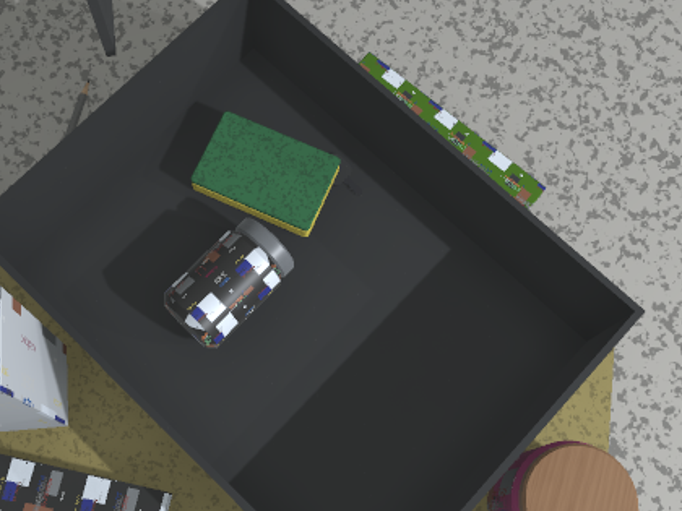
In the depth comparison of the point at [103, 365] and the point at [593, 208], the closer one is the point at [103, 365].
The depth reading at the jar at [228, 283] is 78 centimeters.
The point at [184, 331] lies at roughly 83 centimeters from the camera.
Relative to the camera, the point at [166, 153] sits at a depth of 87 centimeters.
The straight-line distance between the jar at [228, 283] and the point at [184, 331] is 8 centimeters.
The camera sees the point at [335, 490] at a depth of 80 centimeters.
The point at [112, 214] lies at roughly 85 centimeters from the camera.
